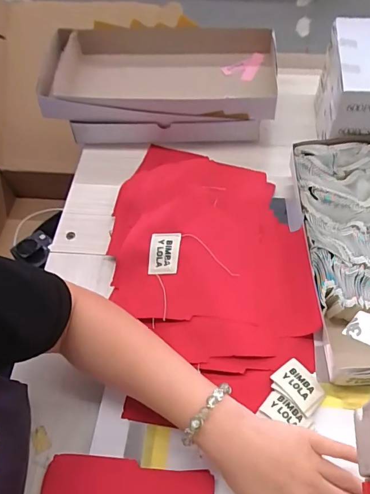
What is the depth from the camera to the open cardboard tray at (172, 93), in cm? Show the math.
Edges: (36, 90), (278, 82)
Actual span across the line of sight: about 36.8 cm
Span in the image = sqrt((278 - 36)^2 + (90 - 82)^2) = 242 px
Focal length: about 390 px
Depth = focal length * actual span / span in the image = 390 * 36.8 / 242 = 59.3 cm
